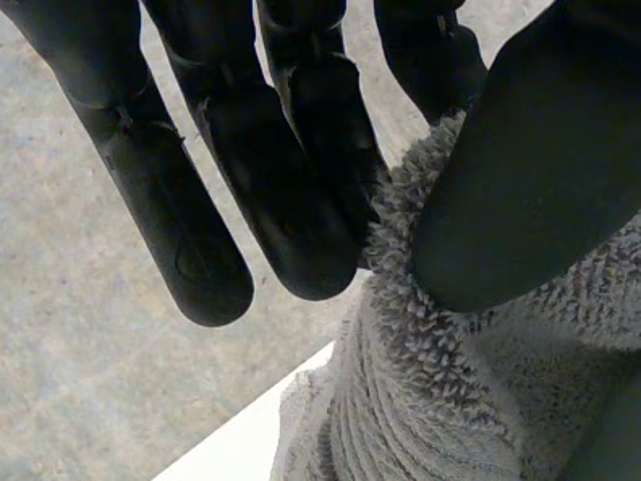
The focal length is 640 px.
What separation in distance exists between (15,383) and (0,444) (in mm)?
66

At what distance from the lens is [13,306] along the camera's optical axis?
2.176 ft

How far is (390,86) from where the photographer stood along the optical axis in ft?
2.340

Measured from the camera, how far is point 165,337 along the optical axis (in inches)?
26.99

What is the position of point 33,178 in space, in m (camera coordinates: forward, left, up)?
(0.662, 0.278, 0.058)

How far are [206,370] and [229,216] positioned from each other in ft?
0.547

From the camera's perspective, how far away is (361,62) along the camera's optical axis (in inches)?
27.89

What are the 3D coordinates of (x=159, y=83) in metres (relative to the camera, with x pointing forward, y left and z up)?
(0.678, 0.159, 0.156)

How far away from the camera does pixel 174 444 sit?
688 mm

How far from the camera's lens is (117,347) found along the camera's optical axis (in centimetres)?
67.8

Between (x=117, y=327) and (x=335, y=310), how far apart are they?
0.229 m

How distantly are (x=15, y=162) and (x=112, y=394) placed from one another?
0.248 m

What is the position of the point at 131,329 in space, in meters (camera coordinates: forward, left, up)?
(0.680, 0.194, -0.094)

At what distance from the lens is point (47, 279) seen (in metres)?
0.668

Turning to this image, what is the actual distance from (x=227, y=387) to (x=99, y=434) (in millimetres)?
139

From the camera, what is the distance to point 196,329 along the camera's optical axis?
2.263ft

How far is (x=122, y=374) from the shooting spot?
26.77 inches
